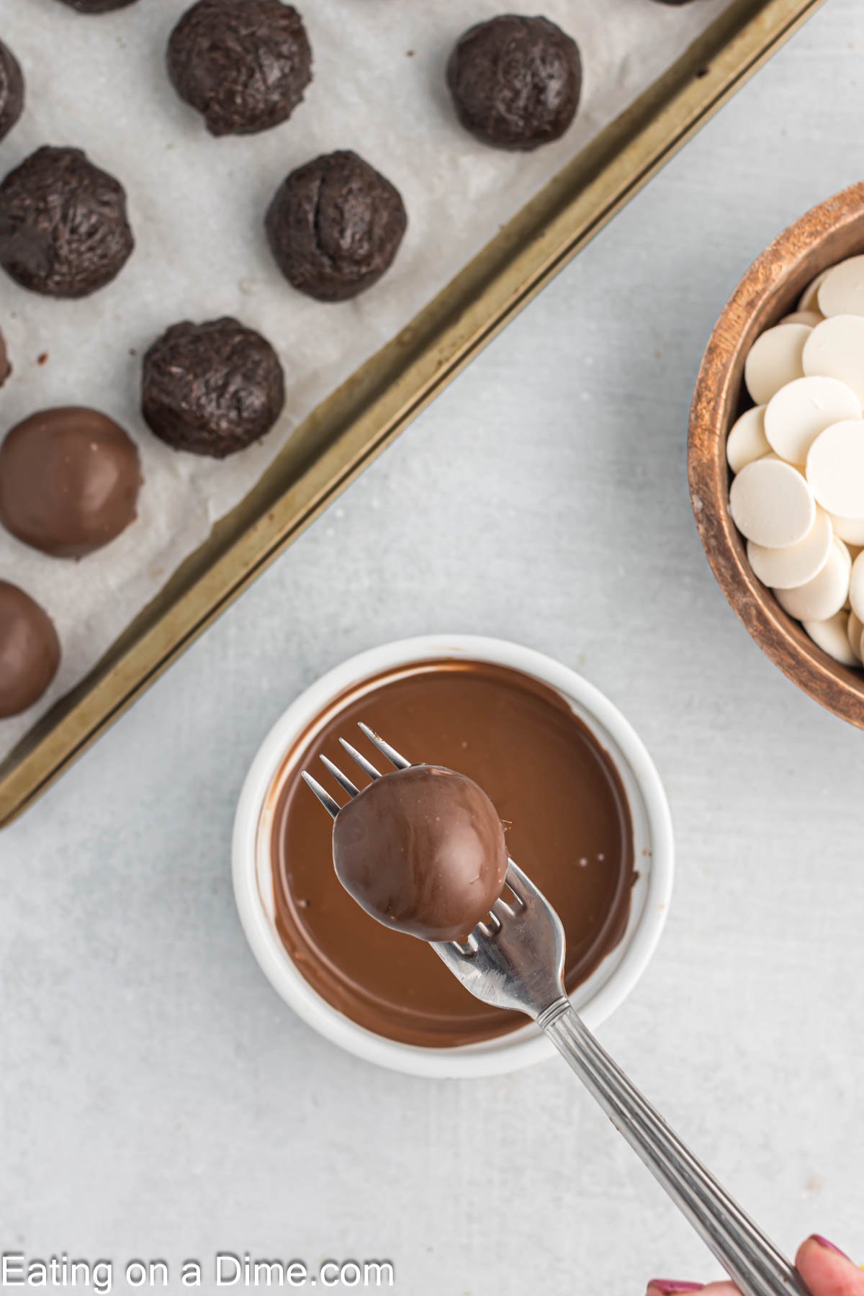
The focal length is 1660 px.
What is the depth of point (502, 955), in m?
0.324
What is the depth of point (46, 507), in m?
0.364
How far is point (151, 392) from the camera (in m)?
0.369
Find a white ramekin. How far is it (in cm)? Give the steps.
Pixel: (587, 993)
Edge pixels: (237, 888), (669, 834)
Size in pixels = sqrt((669 - 237)^2 + (888 - 834)^2) = 435 px
Real size ≈ 9.1 cm
Distance = focal length * real size / size in pixels = 1660 * 9.1 / 435 = 34.7 cm
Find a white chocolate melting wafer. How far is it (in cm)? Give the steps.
Pixel: (771, 503)
Edge pixels: (747, 464), (797, 543)
Size in pixels = sqrt((797 - 747)^2 + (543 - 464)^2) = 93 px
Real size ≈ 1.9 cm
Distance = focal length * real size / size in pixels = 1660 * 1.9 / 93 = 33.9 cm
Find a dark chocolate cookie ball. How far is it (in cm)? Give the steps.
Pixel: (335, 226)
Edge pixels: (314, 296), (355, 153)
Size in pixels = sqrt((355 - 314)^2 + (296 - 153)^2) = 149 px
Real size ≈ 3.3 cm
Distance = focal length * real size / size in pixels = 1660 * 3.3 / 149 = 36.8 cm
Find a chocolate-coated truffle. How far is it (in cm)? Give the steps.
Pixel: (421, 852)
Edge pixels: (359, 793), (487, 913)
Size in pixels = sqrt((487 - 359)^2 + (913 - 793)^2) = 175 px
Real size ≈ 3.1 cm
Distance = focal length * real size / size in pixels = 1660 * 3.1 / 175 = 29.4 cm
